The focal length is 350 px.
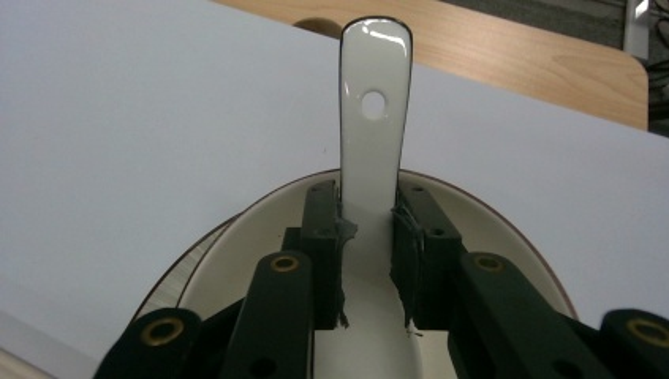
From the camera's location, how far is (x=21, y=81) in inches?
8.83

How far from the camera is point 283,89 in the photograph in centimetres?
22.6

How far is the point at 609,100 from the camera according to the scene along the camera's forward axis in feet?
0.82

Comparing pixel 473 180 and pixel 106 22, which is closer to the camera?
pixel 473 180

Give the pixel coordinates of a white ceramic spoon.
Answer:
(372,119)

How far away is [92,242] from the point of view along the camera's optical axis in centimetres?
17.9

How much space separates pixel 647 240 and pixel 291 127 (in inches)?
8.25

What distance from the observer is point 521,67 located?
0.26 meters

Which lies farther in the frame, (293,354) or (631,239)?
(631,239)

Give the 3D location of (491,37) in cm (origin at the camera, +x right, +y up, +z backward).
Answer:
(12.5, 12.2, -27.4)

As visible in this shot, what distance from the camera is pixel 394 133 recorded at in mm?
85

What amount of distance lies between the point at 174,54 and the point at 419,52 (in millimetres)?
179

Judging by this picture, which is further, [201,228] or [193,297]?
[201,228]

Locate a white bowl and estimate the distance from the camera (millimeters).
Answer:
(492, 229), 112 millimeters

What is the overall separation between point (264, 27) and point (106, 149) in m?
0.13

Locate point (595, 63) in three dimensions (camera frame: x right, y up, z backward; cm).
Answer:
(20.3, 9.8, -26.5)

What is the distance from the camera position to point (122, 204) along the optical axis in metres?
0.19

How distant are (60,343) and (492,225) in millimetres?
194

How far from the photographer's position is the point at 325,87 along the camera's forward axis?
8.94 inches
